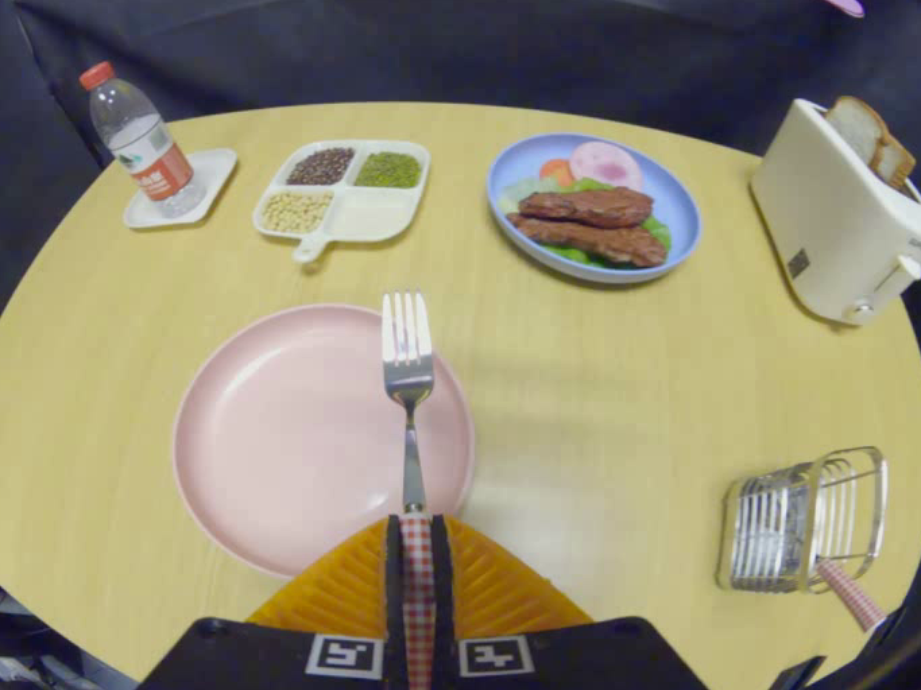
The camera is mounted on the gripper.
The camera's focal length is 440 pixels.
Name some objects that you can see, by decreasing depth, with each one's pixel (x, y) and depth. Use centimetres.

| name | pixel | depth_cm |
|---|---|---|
| white divided tray | [355, 214] | 38.0 |
| blue plate | [674, 206] | 35.9 |
| cooked meat | [615, 206] | 32.9 |
| cooked meat | [634, 245] | 31.1 |
| plastic water bottle | [127, 121] | 28.9 |
| pink plate | [287, 441] | 27.8 |

